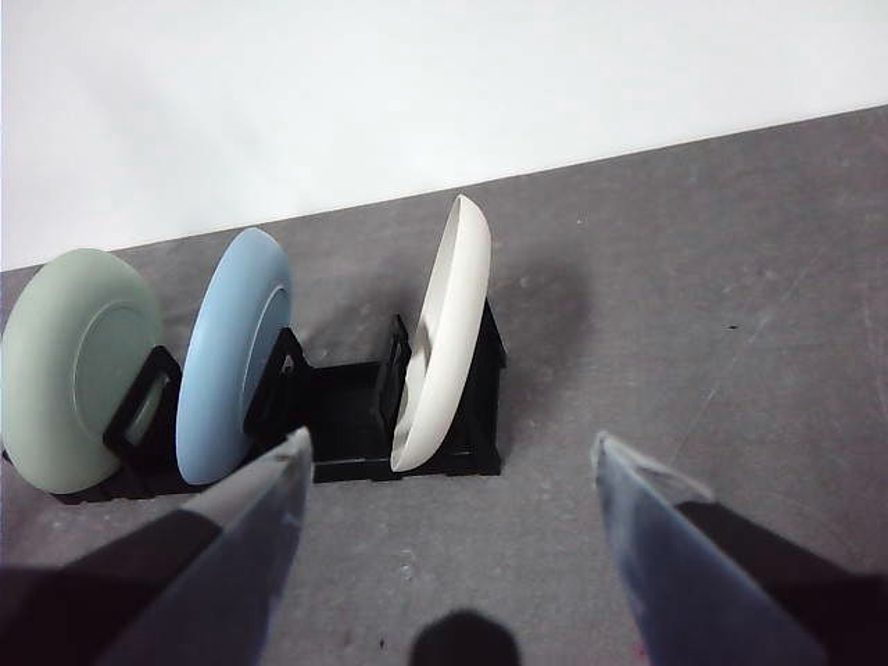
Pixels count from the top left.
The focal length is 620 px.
Question: how far sideways is the light blue plate at (x=244, y=308) from the tool tip
Report lengths in centimeters.
Answer: 13.9 cm to the left

Question: how far in front of the tool tip is the light blue plate at (x=244, y=308), along the approach
Report lengths in centimeters.
Answer: 27.9 cm

